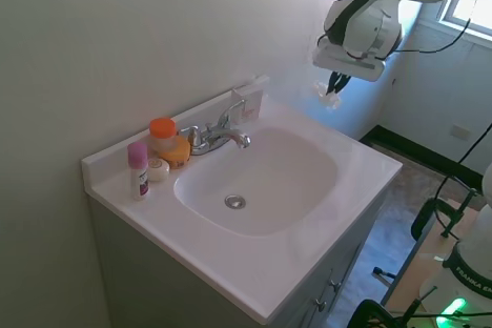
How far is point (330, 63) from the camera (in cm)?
112.2
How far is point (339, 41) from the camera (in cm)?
93.8
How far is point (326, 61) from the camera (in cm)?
111.7
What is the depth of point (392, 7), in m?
0.938
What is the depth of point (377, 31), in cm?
92.3
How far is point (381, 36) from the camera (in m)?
0.927
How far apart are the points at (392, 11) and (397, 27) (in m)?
0.043
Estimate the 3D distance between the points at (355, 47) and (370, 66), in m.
0.193
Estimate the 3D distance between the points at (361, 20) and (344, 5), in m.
0.053
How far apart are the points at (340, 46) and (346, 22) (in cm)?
7.1
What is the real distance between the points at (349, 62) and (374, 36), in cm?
19.2
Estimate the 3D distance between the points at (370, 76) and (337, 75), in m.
0.089
